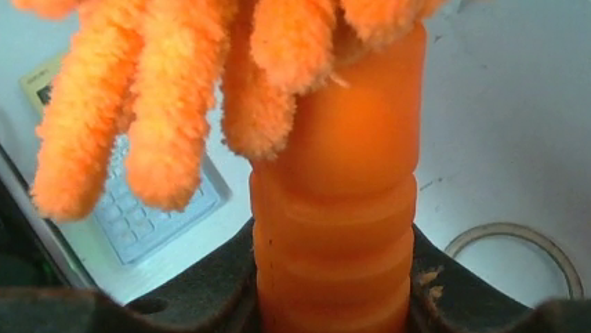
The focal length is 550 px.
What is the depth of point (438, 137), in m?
0.38
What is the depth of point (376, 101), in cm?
7.0
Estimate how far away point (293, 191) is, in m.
0.07
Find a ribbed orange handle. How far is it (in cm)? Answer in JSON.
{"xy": [333, 203], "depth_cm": 7.5}
